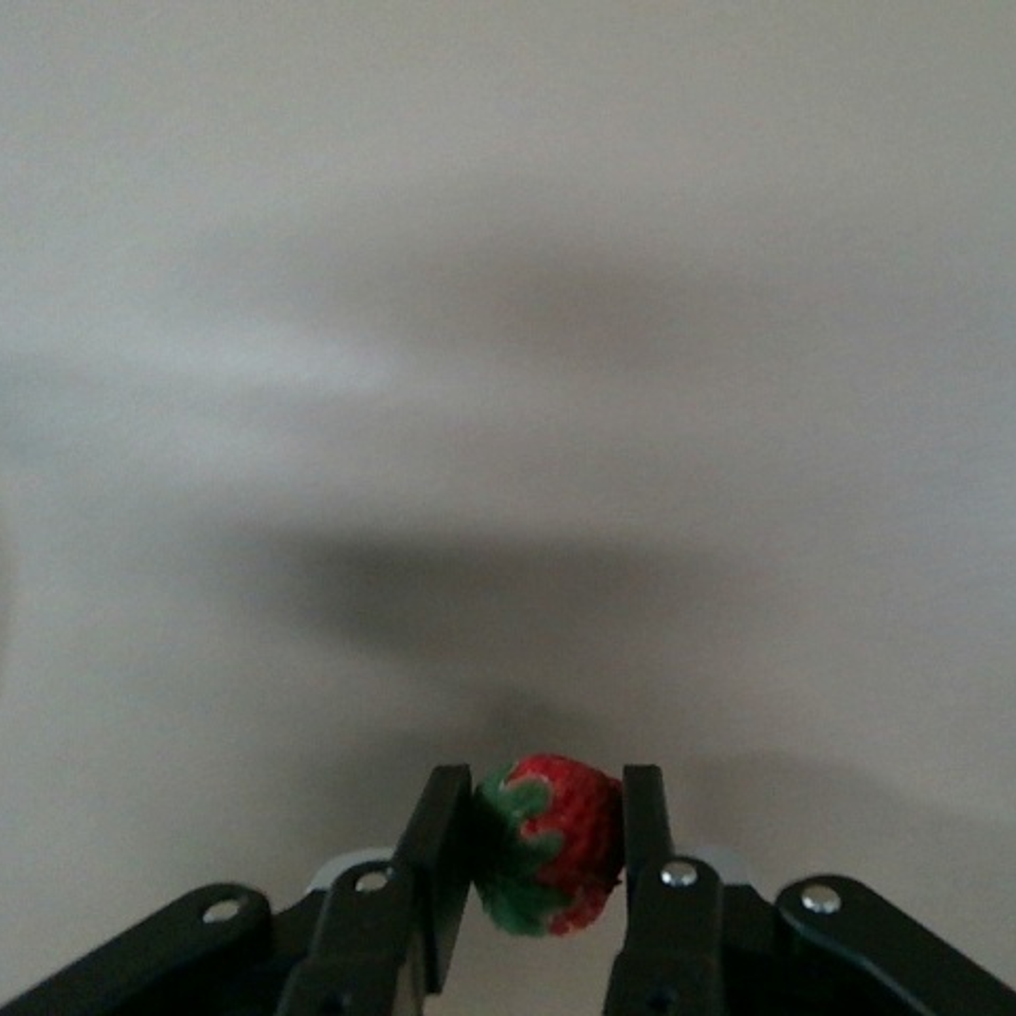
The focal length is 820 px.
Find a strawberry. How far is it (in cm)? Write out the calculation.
Pixel: (551, 847)
Edges: (547, 754), (547, 934)
Apparent size = 934 - 754 = 180 px
Real size: about 3.1 cm
Depth = focal length * real size / apparent size = 820 * 3.1 / 180 = 14.1 cm
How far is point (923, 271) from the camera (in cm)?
22.3
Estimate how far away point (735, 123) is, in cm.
23.7
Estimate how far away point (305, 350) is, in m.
0.270
